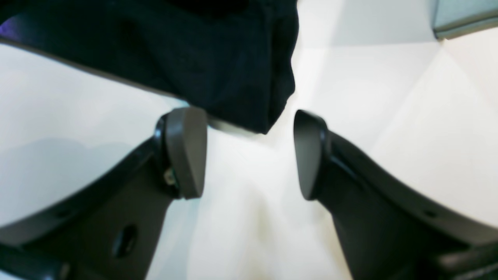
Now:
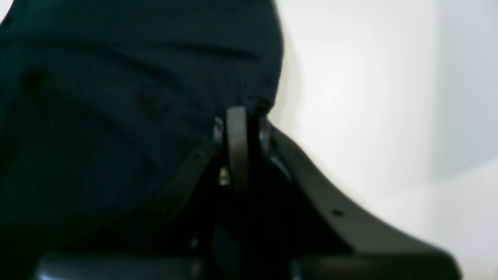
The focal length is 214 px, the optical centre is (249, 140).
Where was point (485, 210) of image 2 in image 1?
[349, 69]
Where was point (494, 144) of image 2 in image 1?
[360, 41]
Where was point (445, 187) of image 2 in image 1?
[336, 53]
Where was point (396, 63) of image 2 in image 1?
out of view
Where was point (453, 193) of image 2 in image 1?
[338, 57]
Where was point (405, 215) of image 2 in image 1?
[317, 61]
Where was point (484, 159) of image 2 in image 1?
[354, 46]
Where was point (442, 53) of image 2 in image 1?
out of view
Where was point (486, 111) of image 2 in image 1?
[361, 24]
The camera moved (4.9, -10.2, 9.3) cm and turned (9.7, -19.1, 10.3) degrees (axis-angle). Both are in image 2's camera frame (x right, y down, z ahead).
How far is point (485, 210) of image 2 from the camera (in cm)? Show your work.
Same point in image 1: (349, 69)
Lens distortion: too large to triangulate
Depth ≈ 10.6 cm
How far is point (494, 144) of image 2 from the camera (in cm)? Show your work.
Same point in image 1: (360, 41)
Lens distortion: too large to triangulate
Depth ≈ 11.0 cm
